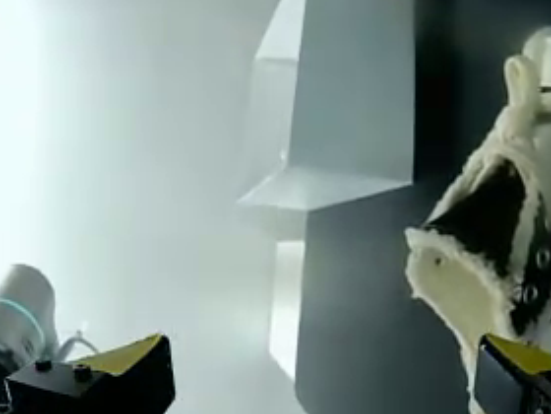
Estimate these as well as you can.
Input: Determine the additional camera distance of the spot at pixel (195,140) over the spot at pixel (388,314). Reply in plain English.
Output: Depth-wise, the spot at pixel (195,140) exceeds the spot at pixel (388,314) by 111.5 centimeters.
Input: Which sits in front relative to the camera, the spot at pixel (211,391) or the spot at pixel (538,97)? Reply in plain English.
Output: In the depth comparison of the spot at pixel (211,391) and the spot at pixel (538,97), the closer one is the spot at pixel (538,97).
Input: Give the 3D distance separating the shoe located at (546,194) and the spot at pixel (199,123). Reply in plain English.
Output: The 3D distance between the shoe located at (546,194) and the spot at pixel (199,123) comes to 149.9 centimeters.
